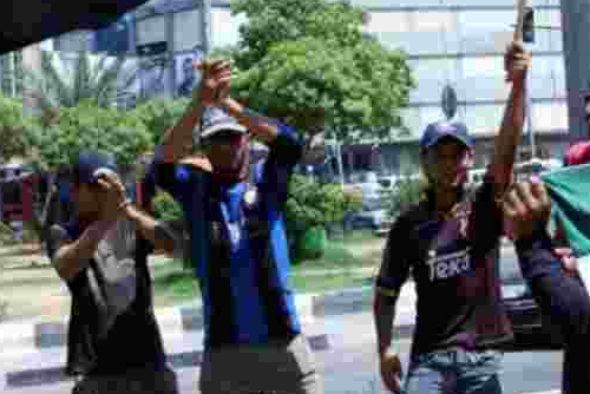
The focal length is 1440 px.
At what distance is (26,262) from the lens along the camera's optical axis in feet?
120

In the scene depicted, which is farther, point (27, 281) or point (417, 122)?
point (417, 122)

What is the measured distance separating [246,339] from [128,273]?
0.65 m

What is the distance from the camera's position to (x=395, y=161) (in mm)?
69134

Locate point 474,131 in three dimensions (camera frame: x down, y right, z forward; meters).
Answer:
(-3.16, 8.67, 69.13)

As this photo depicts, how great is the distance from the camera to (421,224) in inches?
223

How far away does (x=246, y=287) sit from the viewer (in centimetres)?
584

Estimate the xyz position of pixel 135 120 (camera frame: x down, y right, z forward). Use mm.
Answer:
(-2156, -4530, 40598)

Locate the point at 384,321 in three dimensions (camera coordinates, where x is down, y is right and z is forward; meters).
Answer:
(0.51, 0.36, 5.86)

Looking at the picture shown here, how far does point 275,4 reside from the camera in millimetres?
39718

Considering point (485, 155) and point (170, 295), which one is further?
point (485, 155)

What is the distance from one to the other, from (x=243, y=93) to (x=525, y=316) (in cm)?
2554

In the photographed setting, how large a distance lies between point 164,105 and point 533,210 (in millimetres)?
43232

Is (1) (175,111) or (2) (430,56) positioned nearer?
(1) (175,111)

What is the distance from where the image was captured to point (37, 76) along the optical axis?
52529mm

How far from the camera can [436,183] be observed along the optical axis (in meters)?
5.68

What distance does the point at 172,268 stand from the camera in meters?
25.9

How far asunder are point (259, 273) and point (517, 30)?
1.55 m

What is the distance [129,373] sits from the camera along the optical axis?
6050mm

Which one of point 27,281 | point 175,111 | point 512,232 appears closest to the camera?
point 512,232

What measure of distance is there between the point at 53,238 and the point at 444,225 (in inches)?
67.4

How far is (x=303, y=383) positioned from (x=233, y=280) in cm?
51

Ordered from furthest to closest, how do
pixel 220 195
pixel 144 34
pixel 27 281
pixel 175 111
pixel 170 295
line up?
pixel 144 34 > pixel 175 111 > pixel 27 281 > pixel 170 295 > pixel 220 195
